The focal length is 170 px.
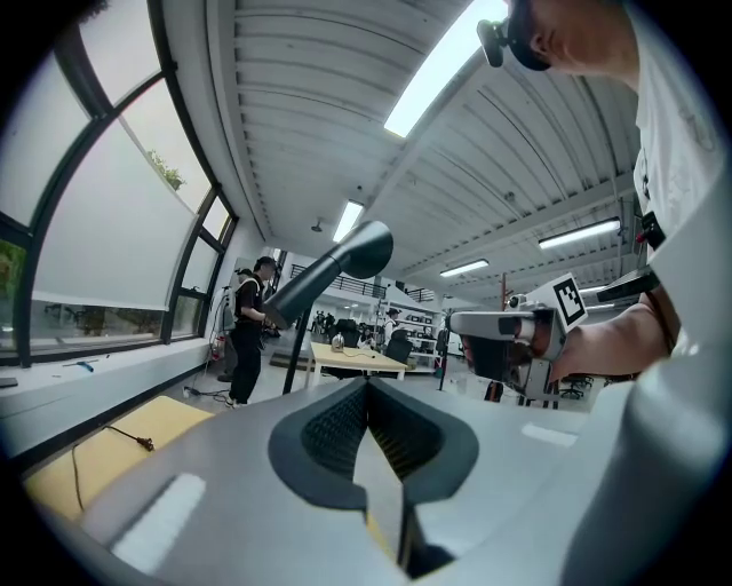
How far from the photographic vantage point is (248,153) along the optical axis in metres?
1.59

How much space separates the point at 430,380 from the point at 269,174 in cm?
517.4

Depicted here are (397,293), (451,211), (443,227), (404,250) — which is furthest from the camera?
(397,293)

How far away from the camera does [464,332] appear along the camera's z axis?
0.18 metres

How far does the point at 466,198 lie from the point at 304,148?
2083mm

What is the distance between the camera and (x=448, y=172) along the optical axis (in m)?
1.61

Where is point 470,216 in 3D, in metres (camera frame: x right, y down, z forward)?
(1.573, -1.161, 2.226)

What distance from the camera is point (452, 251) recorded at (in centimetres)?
322.8

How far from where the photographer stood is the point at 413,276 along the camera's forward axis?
4498mm

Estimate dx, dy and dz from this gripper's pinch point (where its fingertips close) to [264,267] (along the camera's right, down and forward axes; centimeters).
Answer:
(-104.4, -33.6, 152.1)

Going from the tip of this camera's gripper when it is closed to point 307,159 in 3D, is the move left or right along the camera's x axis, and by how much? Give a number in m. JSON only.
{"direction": "left", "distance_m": 0.710}

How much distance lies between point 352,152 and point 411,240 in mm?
2003

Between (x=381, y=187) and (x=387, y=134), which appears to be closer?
(x=387, y=134)

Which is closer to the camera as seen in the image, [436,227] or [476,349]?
[476,349]

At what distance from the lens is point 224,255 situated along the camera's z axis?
2.46 metres

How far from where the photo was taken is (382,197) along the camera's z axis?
2.01 m

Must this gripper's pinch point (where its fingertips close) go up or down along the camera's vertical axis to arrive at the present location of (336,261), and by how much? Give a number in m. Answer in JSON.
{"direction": "up", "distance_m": 0.110}

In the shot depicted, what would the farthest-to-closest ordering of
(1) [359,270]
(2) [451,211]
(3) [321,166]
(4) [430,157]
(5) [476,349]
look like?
(2) [451,211]
(3) [321,166]
(4) [430,157]
(1) [359,270]
(5) [476,349]

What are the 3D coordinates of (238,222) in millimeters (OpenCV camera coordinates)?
(-2301, -1310, 2602)

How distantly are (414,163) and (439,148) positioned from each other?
330 millimetres

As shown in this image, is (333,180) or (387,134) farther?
(333,180)

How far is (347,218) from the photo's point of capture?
7.493 feet

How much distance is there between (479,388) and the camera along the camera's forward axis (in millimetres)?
3418

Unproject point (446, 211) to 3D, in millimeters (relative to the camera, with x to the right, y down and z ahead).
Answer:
(1187, -1218, 2247)

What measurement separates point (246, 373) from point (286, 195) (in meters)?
2.56

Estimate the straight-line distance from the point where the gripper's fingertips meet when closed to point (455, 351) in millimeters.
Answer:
6441

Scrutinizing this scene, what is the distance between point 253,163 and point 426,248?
131.12 inches
